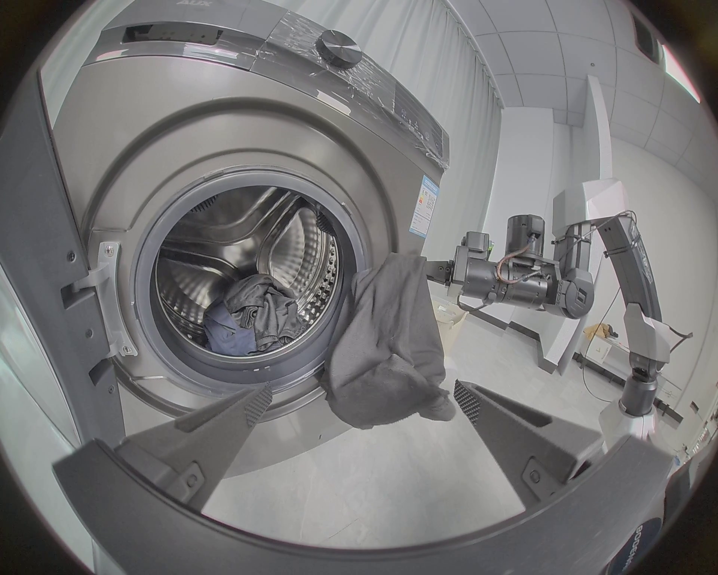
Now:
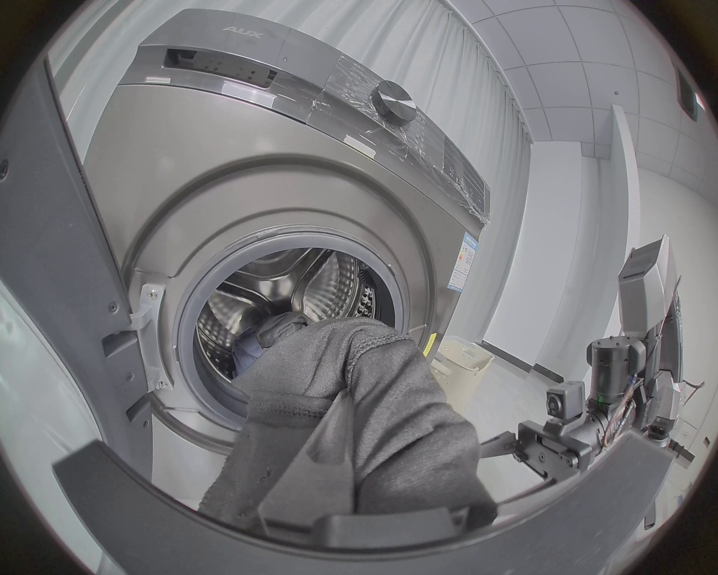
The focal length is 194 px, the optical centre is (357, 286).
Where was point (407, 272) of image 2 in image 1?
[365, 213]
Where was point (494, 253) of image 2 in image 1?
[464, 215]
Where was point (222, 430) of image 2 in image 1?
[196, 397]
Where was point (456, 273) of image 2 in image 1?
[417, 217]
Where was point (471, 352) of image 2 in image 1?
[446, 309]
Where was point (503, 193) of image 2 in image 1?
[472, 156]
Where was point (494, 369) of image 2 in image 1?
[471, 327]
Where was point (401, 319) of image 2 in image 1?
[363, 262]
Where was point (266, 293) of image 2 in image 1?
[232, 260]
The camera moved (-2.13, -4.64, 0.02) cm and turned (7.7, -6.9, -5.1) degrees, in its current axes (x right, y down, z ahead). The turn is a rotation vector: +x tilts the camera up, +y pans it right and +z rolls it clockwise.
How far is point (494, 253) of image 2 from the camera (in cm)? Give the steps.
In image 1: (464, 215)
Lens distortion: too large to triangulate
Depth ≈ 159.1 cm
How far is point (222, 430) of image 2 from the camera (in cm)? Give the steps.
In image 1: (196, 397)
Lens distortion: too large to triangulate
Depth ≈ 20.3 cm
